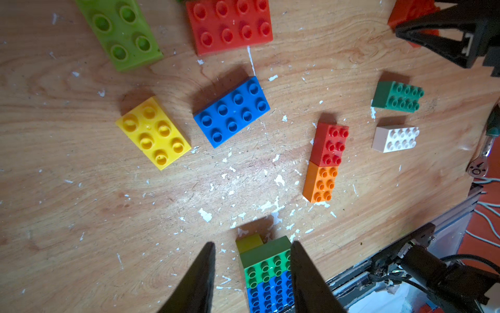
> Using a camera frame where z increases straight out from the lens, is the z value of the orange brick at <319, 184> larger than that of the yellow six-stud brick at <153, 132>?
yes
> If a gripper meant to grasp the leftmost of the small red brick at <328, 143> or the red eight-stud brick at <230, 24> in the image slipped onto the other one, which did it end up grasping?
the small red brick
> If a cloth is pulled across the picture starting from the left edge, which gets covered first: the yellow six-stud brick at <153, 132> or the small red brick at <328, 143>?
the yellow six-stud brick
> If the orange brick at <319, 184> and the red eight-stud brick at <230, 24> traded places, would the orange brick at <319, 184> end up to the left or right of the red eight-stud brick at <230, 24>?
left
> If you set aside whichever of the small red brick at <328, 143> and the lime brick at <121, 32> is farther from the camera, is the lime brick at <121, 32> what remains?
yes
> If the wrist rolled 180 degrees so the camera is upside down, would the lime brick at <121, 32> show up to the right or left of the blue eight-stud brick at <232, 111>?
right
